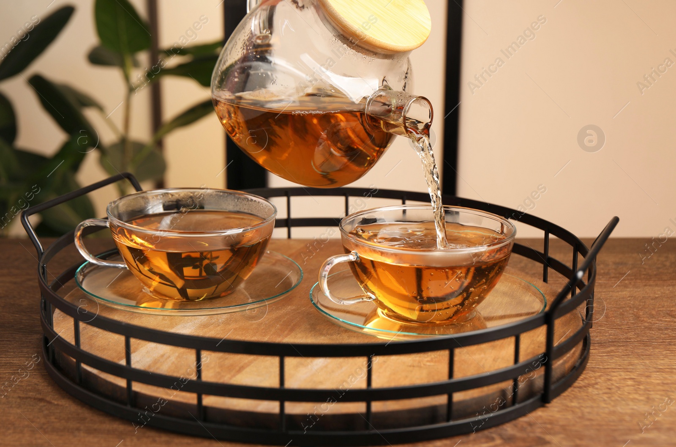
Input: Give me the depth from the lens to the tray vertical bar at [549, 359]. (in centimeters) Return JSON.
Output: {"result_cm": 53.9}
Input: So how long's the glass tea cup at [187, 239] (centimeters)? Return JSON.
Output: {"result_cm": 12.5}
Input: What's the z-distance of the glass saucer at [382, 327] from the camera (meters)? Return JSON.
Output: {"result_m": 0.592}
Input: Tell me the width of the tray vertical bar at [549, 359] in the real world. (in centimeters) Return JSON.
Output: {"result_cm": 0.5}
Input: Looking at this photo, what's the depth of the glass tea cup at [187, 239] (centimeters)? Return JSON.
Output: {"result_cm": 61.2}
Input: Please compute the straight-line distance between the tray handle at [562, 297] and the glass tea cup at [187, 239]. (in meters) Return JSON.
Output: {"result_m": 0.232}
